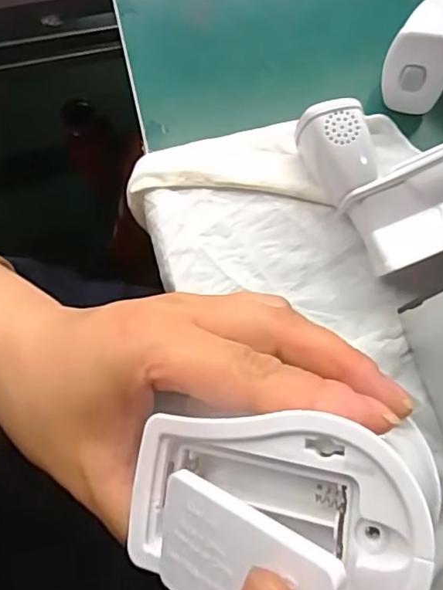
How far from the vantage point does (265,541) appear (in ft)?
0.49

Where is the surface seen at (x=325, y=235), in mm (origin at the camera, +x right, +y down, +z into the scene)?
(63, -39, 318)

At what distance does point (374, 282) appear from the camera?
31.2 centimetres

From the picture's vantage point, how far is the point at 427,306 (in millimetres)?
298

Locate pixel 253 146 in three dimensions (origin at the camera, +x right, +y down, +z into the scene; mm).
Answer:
(21, -95, 323)

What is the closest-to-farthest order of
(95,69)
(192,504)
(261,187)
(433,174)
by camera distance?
1. (192,504)
2. (433,174)
3. (261,187)
4. (95,69)

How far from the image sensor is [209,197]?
0.32 meters

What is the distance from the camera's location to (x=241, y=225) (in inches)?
12.55

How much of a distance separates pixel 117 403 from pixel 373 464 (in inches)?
3.40

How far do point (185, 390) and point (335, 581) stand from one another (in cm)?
7.4

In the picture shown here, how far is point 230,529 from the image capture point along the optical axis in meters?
0.16

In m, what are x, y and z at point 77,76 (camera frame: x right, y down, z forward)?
(-0.235, -0.363, 0.846)

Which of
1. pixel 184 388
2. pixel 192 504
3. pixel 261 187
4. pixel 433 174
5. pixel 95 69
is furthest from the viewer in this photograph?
pixel 95 69

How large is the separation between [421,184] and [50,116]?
748 mm

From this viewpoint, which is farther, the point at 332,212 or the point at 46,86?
the point at 46,86

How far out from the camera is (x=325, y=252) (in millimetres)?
317

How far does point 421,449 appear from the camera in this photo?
197 millimetres

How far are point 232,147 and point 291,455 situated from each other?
20.5cm

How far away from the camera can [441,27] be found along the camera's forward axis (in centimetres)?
27.5

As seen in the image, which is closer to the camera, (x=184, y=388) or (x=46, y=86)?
(x=184, y=388)

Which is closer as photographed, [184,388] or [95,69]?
[184,388]

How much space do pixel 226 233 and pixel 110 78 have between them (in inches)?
25.20

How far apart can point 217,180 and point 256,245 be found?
46mm
